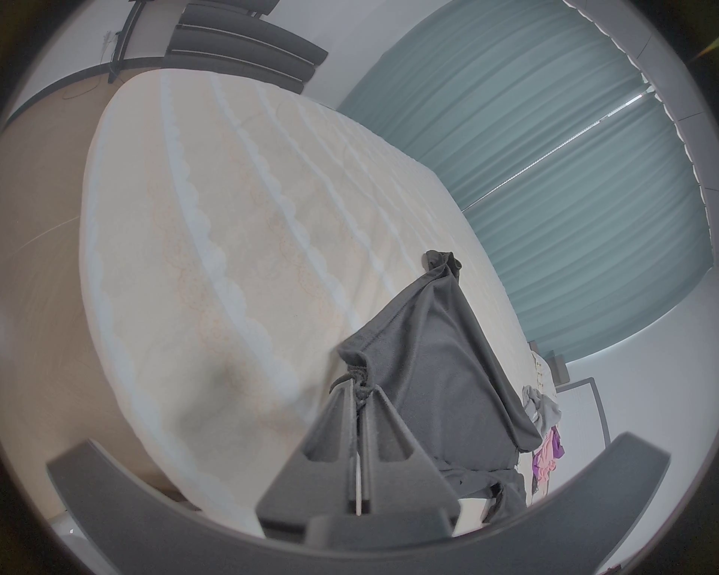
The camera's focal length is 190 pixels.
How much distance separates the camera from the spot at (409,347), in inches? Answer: 6.6 inches
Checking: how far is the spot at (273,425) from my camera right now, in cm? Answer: 9.1 centimetres
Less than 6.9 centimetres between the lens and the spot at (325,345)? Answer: No
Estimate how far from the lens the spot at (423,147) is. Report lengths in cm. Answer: 134.6 centimetres
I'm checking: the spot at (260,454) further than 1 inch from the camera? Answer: Yes
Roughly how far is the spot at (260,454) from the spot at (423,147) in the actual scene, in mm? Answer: 1874 millimetres
